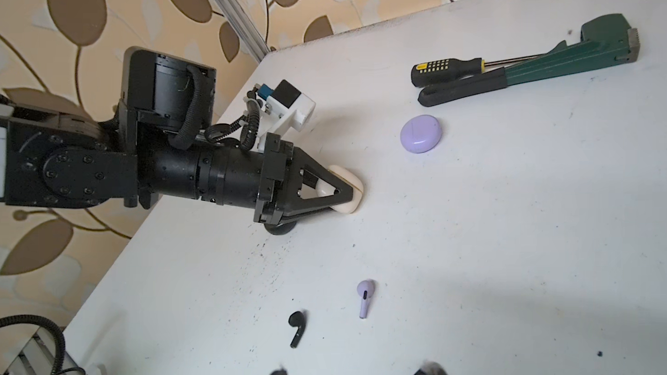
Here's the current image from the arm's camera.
Query: Up or down in the image: which way must the wrench located at 572,54 move to reach the worktop located at 572,230?
Result: down
Query: How do I get the worktop located at 572,230 to the location of the closed lavender case located at 421,134? Answer in camera directions: left/right, up/down, forward/back. No need to be exact.
Result: left by 100 millimetres / up by 99 millimetres / forward by 109 millimetres
Query: Image-space vertical direction needed to move the lavender earbud located at 365,297 onto the wrench located at 572,54: up or down?
Result: up
Query: Would a person carrying the wrench located at 572,54 over to the lavender earbud located at 365,297 have to move it toward the right or the left side of the photo?
Result: left
Query: Is the closed lavender case located at 421,134 wider than 75 millimetres across?
Result: no
